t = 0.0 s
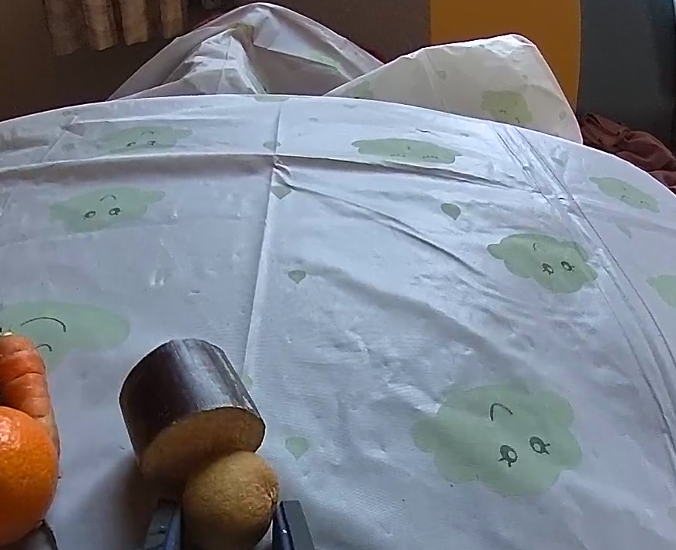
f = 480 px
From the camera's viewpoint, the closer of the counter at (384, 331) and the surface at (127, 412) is the surface at (127, 412).
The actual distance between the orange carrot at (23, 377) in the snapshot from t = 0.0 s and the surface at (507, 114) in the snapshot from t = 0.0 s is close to 51.7 cm.
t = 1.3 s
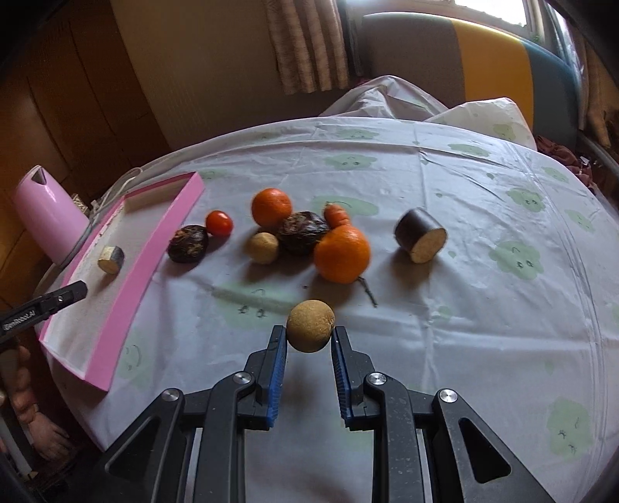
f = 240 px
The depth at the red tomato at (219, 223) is 21.6 cm.
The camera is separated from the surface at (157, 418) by 5.1 cm.
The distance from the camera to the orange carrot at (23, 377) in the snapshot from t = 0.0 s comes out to 12.7 cm.
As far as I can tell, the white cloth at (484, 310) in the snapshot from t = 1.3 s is 13.1 cm from the camera.
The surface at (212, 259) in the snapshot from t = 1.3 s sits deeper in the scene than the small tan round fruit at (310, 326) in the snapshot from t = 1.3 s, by 10.2 cm.
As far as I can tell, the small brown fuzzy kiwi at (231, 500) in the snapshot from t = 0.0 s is 9.9 cm from the camera.
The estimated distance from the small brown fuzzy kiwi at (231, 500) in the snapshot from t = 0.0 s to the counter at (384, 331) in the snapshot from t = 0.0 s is 9.5 cm.
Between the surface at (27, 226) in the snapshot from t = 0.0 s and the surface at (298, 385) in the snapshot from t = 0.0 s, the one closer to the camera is the surface at (298, 385) in the snapshot from t = 0.0 s.
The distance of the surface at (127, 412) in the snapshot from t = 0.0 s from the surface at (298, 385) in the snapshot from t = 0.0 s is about 5.9 cm.
